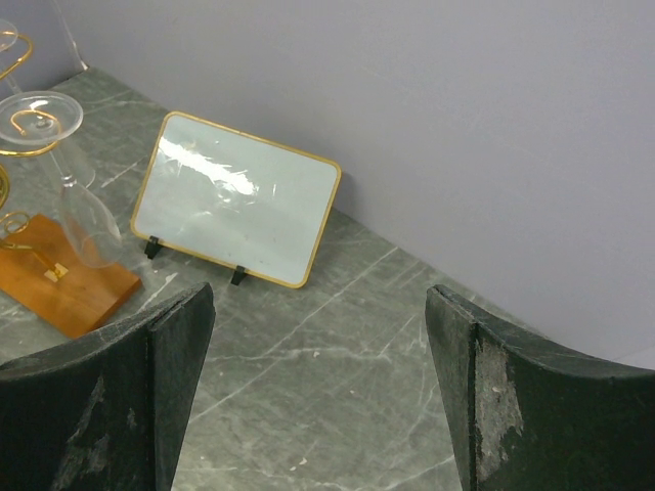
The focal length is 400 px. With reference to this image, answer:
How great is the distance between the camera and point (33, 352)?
0.550 metres

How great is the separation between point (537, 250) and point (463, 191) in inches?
5.36

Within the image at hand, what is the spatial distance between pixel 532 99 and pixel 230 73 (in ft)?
1.546

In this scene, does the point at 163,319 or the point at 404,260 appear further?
the point at 404,260

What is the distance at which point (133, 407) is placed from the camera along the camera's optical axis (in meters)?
0.087

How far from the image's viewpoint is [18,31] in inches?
29.85

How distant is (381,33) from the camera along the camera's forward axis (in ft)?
1.592

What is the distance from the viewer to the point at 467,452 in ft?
0.355

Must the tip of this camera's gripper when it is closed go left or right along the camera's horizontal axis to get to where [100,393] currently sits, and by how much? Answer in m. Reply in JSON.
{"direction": "left", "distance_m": 0.041}

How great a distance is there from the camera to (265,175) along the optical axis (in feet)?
2.097

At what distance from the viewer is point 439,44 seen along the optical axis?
0.459m

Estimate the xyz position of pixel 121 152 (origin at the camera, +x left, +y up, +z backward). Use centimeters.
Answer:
(40.7, 17.1, -76.1)

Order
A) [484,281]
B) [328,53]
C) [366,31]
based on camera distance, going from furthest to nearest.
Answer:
[484,281]
[328,53]
[366,31]

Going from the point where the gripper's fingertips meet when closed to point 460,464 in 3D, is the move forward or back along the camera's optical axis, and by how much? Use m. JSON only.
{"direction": "back", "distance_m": 0.035}

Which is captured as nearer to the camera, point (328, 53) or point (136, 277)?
point (328, 53)

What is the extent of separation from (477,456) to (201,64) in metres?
0.746

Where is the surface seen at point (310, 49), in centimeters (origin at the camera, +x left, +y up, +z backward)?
(3.4, 26.8, -55.5)

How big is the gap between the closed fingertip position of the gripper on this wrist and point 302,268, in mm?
493

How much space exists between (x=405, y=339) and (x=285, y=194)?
30.1cm

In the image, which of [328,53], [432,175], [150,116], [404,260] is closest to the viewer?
[328,53]

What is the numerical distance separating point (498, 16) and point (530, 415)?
44.3 cm

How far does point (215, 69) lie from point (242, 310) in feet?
1.344

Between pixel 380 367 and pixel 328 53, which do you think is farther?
pixel 380 367

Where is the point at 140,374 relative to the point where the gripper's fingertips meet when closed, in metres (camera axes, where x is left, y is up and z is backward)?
(0.041, -0.013, 0.059)

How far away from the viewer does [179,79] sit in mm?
754

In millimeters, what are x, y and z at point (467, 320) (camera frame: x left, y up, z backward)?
(-36, -21, -109)

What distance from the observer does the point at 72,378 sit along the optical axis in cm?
6.6
